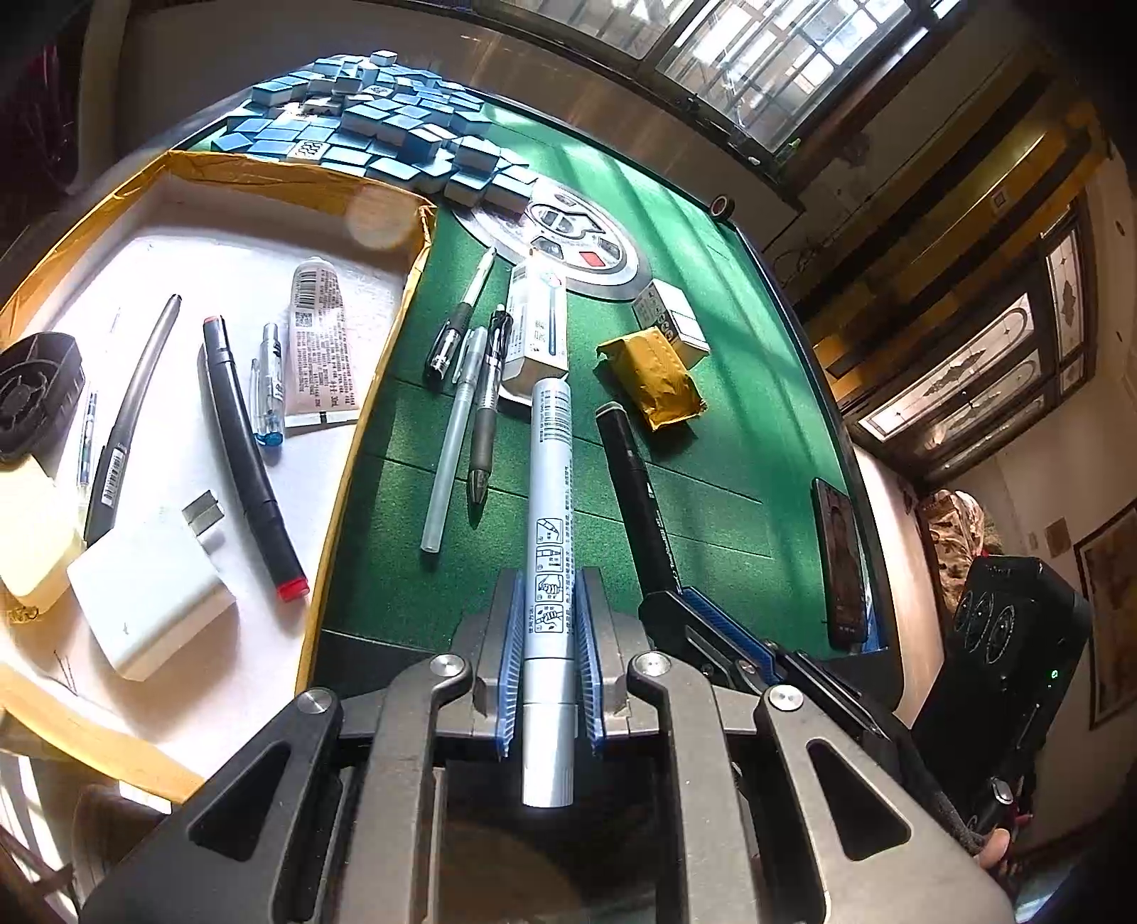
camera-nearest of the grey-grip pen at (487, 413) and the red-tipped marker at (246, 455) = red-tipped marker
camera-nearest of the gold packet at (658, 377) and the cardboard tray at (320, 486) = cardboard tray
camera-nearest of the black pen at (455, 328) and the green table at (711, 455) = black pen
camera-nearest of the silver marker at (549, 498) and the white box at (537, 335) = silver marker
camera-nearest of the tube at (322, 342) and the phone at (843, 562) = tube
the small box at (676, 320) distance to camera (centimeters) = 33.0
